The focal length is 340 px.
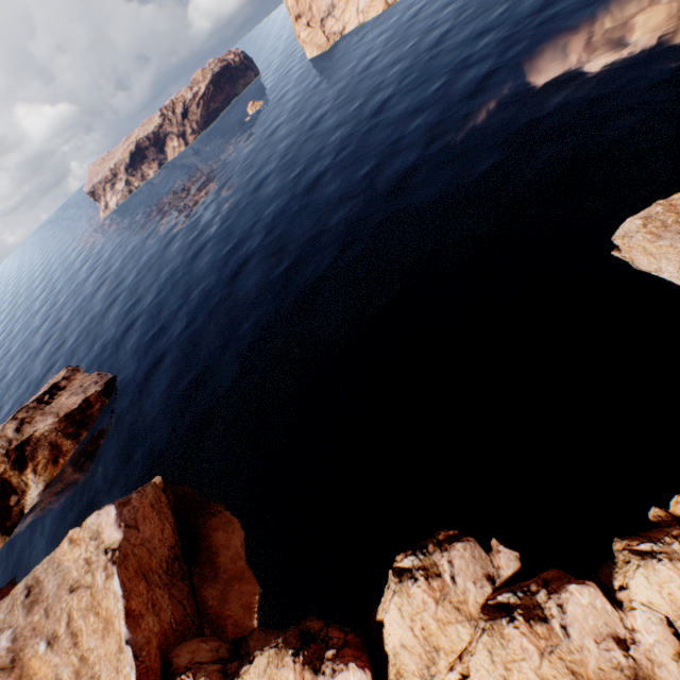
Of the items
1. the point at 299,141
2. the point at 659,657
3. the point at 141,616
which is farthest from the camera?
the point at 299,141

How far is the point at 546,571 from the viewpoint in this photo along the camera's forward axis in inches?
683

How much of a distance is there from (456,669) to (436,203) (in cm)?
3942

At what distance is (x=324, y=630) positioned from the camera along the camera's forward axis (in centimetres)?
1995

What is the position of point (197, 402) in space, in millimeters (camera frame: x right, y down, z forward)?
(-17496, 7610, 41625)

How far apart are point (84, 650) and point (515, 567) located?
28373 millimetres

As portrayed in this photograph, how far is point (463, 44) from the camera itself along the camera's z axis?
5984cm

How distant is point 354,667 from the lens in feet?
57.5

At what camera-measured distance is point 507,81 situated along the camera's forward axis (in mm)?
45906

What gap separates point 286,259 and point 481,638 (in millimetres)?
44976

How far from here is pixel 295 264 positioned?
47.7 meters

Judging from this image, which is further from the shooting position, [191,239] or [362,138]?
[191,239]

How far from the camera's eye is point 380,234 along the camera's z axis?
41406 mm

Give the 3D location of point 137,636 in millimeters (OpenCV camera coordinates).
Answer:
(-12520, 18369, 21031)

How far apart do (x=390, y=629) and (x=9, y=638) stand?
27634mm

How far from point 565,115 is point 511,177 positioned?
960cm

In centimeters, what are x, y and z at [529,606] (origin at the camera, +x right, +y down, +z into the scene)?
(864, 1213, 1549)

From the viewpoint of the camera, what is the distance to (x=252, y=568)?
26078 mm

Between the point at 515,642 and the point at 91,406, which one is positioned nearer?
the point at 515,642

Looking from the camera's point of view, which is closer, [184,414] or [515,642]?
[515,642]

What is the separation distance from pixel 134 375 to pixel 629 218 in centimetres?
6275

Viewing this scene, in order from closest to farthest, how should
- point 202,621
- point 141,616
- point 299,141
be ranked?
point 141,616 → point 202,621 → point 299,141

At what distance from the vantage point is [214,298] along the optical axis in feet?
180
